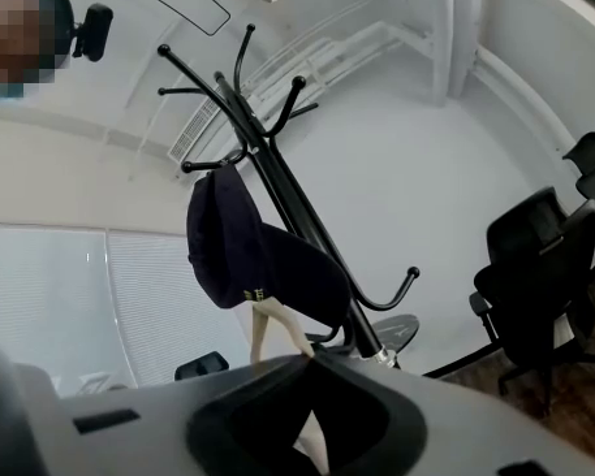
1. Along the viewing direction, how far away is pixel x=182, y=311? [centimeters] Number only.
153.5
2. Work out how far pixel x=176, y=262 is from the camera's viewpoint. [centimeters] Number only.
176.4
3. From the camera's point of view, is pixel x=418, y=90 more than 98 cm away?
Yes
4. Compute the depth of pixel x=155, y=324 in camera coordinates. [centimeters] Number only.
129.3
